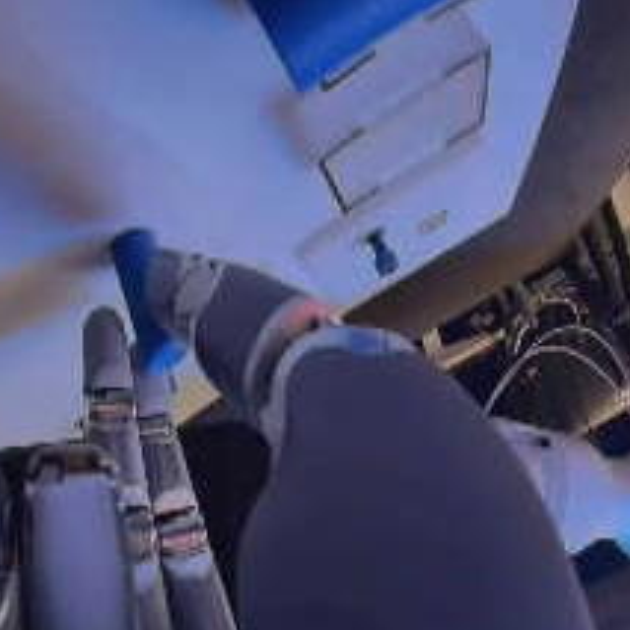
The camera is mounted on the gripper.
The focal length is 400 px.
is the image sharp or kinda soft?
It's soft and blurry, with little fine detail.

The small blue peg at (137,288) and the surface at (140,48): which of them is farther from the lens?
small blue peg at (137,288)

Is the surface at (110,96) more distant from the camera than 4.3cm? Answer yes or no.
yes

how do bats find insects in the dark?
Most use echolocation, making high-pitched calls and listening for the echoes.

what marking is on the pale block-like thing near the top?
dark broken rectangular outline

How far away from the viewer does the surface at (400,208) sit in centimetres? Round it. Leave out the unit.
23

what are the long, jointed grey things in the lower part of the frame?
robot hand fingers

